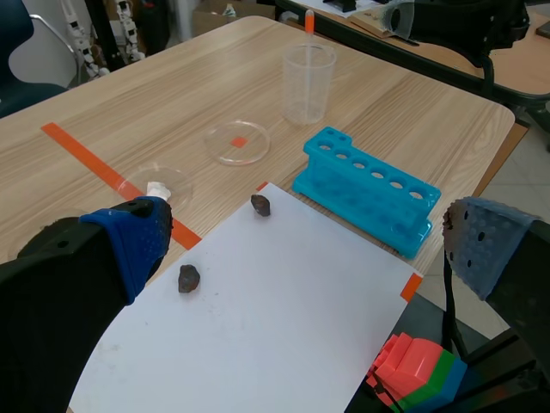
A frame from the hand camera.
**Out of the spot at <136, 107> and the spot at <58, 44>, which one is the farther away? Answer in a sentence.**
The spot at <58, 44> is farther.

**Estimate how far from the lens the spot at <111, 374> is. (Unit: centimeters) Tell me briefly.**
Close to 28.0 cm.

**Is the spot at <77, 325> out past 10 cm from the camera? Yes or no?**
no

